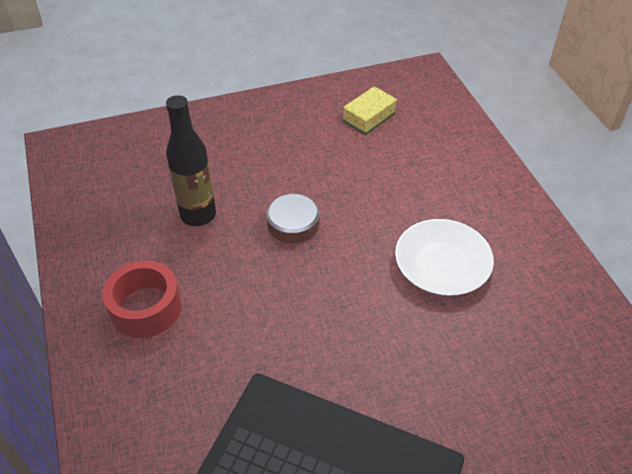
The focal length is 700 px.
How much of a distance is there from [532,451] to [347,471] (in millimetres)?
244

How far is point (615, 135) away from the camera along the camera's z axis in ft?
7.254

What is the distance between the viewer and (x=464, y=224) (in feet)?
3.677

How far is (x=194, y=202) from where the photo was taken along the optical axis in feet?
3.643

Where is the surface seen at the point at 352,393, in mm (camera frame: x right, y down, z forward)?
(49, 213, 953)

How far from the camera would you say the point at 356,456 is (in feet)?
2.893

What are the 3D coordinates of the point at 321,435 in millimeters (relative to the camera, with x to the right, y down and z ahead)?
(7, 256, 900)

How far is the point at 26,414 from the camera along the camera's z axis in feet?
4.198

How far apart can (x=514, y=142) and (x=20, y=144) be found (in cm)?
153.3

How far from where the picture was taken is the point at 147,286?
1.070 meters

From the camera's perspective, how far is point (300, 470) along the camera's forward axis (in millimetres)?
870

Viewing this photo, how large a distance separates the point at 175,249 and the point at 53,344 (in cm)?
22.8

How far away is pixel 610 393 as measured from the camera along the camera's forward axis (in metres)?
0.949

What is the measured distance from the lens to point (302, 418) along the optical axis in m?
0.917

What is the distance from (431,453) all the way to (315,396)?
0.168 metres

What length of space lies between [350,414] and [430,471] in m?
0.125

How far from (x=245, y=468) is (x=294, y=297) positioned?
10.83 inches

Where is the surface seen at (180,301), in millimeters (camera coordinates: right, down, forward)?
(-199, 95, 1039)

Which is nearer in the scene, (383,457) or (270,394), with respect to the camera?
(383,457)
